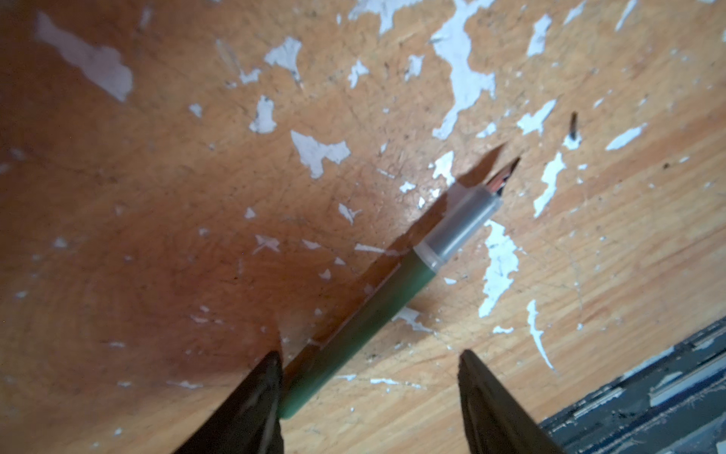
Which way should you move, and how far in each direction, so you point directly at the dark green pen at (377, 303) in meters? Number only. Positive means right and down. (0.004, -0.020)
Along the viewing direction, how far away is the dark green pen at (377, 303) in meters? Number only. 0.092
